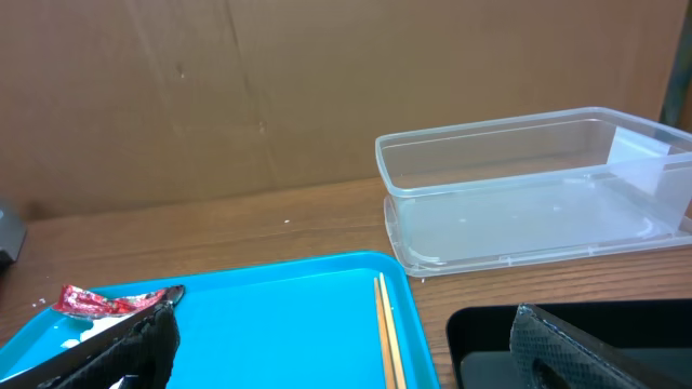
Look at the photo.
Estimate depth: the red shiny wrapper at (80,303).
=> roughly 0.368 m
Estimate the left/right move needed to align the gripper with the black tray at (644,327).
=> right by 0.222 m
Would the hand remain short of the black tray following a 0.2 m forward move along its axis? Return a boolean.
=> false
Which way is the red shiny wrapper from the fingertips, left or right, and how far?
=> left by 0.279 m
